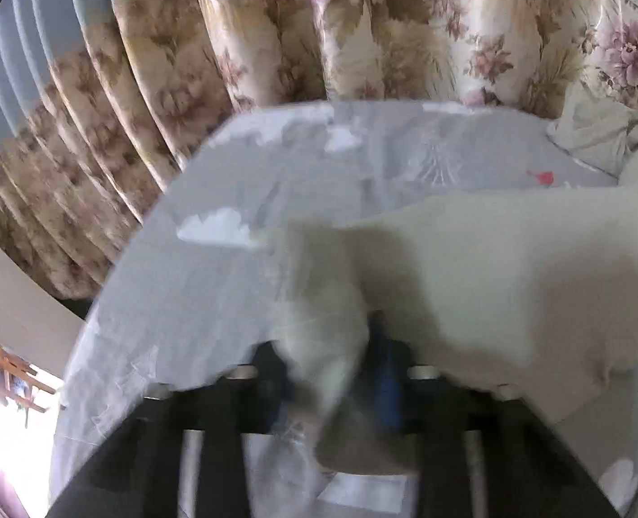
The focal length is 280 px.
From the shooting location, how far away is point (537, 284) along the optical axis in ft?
0.383

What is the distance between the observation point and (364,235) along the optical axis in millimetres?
162

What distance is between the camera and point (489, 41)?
18.4 cm

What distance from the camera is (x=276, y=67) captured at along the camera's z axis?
311mm

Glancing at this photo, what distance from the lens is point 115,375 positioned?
138mm

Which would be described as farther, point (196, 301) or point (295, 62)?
point (295, 62)

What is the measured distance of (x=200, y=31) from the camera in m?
0.289

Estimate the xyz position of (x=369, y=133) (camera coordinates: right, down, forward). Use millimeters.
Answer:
(46, -116, 236)

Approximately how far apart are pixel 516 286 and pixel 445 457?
111mm

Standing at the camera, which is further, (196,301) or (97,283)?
(97,283)

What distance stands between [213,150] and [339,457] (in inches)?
12.09

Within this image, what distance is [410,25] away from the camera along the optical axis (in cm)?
26.8

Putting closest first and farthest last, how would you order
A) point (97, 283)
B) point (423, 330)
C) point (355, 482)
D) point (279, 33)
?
point (355, 482), point (423, 330), point (279, 33), point (97, 283)

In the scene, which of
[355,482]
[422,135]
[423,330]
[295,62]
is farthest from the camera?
[295,62]

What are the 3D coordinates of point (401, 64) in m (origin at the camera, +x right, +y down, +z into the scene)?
(0.120, -0.289, 0.324)

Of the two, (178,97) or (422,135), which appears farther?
(178,97)

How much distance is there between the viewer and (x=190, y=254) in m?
0.188

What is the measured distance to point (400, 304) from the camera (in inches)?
5.20

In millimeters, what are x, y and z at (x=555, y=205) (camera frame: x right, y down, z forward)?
(172, -38, 144)

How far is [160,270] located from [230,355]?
0.098m

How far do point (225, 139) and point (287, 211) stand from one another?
0.174 m
